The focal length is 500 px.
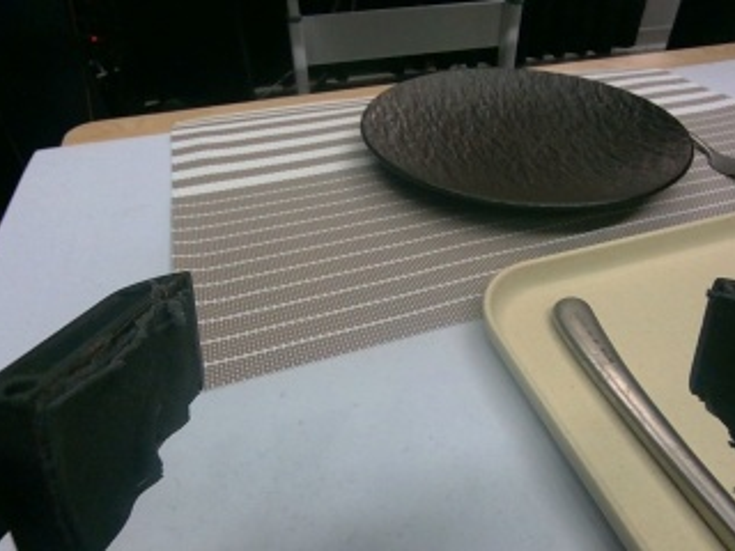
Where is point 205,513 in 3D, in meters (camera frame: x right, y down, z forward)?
(-0.051, 0.075, 0.159)

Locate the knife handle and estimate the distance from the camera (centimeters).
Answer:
[625, 391], 17.7 centimeters

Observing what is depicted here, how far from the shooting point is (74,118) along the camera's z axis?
124.2cm

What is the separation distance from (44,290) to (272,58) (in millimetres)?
1665

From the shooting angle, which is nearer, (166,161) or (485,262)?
(485,262)

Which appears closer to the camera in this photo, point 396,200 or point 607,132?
point 396,200

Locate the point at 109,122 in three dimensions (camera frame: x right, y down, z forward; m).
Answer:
(-0.224, -0.133, 0.448)

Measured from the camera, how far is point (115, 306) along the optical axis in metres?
0.078

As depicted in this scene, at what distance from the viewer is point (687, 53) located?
55.2 cm

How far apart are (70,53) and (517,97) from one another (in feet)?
3.889

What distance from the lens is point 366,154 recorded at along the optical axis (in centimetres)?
34.0

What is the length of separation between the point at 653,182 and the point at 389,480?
22.0 cm

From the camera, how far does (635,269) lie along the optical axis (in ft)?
0.765

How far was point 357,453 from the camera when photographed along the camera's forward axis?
17.2 centimetres

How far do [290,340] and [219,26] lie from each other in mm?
1503

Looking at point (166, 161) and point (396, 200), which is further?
point (166, 161)

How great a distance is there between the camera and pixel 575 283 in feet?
0.745

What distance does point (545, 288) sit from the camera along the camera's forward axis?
0.740ft
